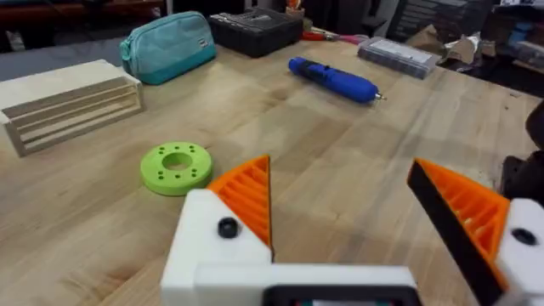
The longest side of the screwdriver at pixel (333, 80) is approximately 22 cm.
